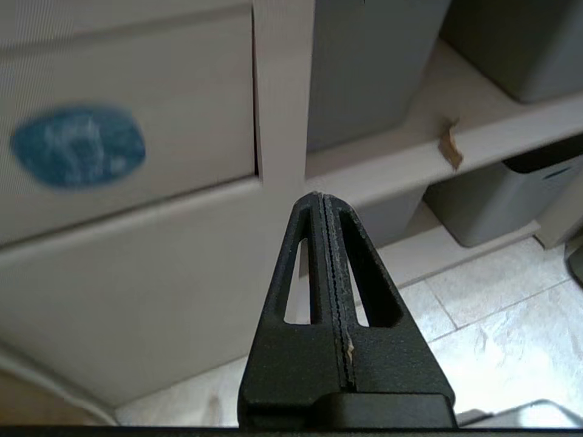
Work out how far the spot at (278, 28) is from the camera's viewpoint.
Roughly 0.313 m.
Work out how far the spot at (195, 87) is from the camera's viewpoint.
Roughly 0.328 m.
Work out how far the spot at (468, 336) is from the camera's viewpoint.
Roughly 0.929 m.
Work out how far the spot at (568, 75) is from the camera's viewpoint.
Roughly 0.701 m.
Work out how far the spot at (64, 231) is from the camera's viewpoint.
Roughly 0.403 m.
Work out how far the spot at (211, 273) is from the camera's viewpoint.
Roughly 0.558 m.
